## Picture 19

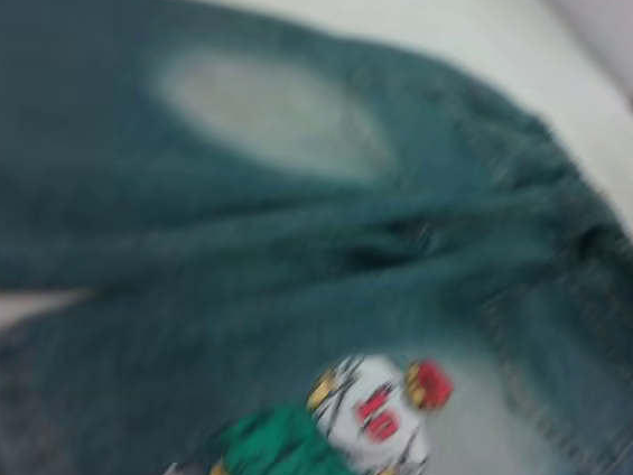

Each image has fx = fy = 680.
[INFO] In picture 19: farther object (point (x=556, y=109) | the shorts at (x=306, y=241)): point (x=556, y=109)
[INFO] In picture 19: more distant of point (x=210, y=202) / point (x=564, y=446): point (x=564, y=446)
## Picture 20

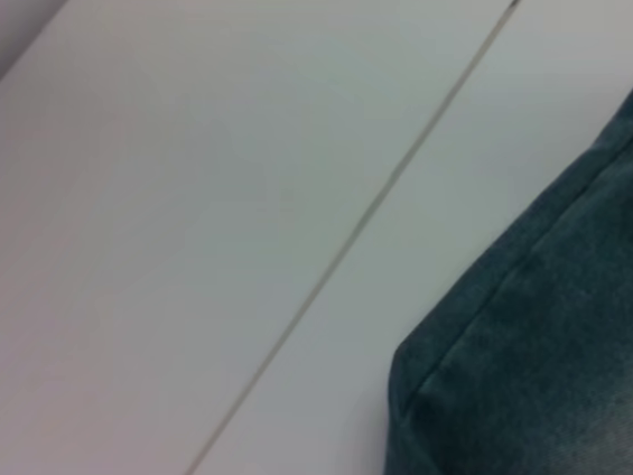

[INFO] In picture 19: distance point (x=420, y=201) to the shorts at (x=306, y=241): 10 centimetres
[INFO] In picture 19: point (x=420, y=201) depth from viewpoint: 41 centimetres
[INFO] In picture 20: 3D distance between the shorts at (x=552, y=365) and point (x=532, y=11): 19 centimetres
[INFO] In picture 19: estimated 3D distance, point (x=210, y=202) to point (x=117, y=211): 5 centimetres
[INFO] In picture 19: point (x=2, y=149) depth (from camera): 28 centimetres
